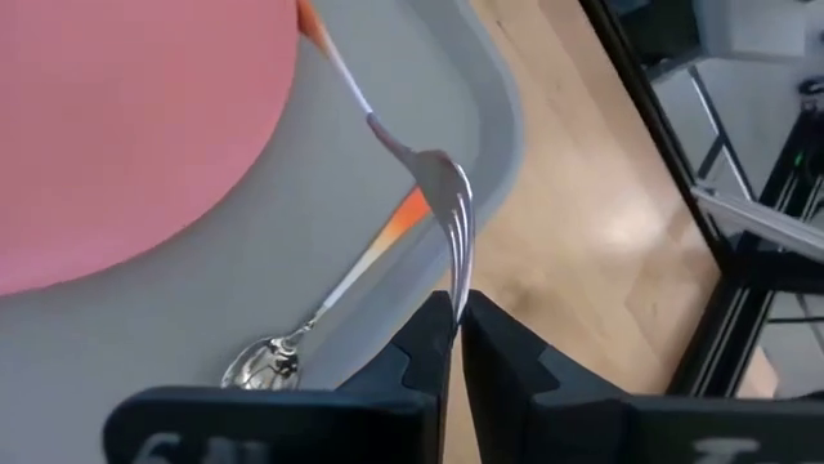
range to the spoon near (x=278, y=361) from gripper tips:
5 inches
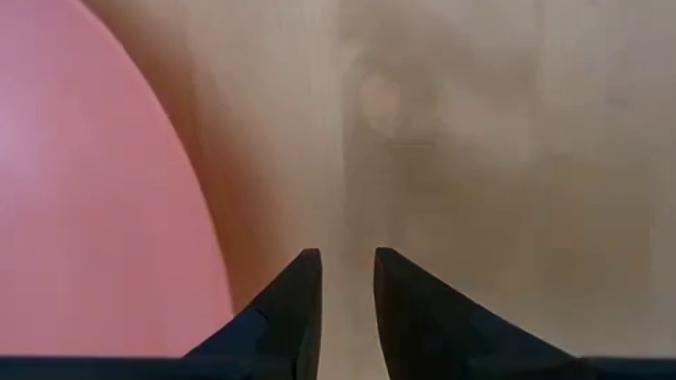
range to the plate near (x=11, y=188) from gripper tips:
6 inches
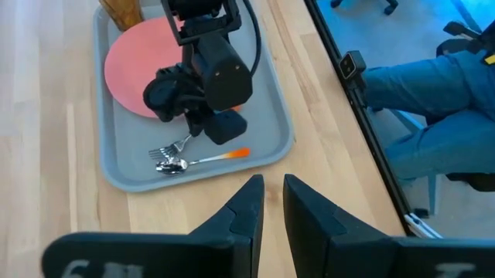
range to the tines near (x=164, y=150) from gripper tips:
16 inches
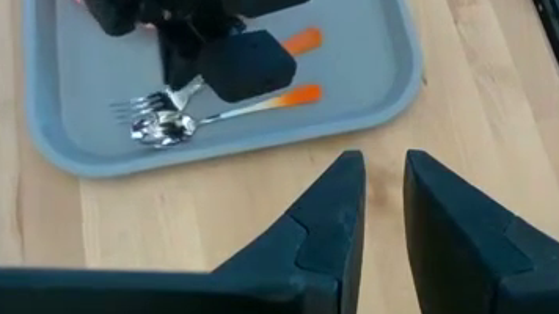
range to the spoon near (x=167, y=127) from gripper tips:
15 inches
